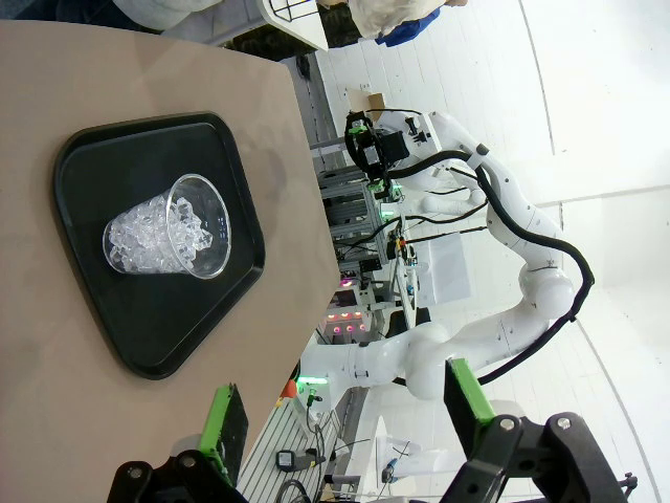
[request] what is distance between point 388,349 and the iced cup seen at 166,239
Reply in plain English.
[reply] About 737 mm apart.
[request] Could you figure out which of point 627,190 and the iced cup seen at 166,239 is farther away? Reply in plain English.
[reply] I think point 627,190.
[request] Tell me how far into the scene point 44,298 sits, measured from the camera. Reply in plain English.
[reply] Estimated at 247 mm.
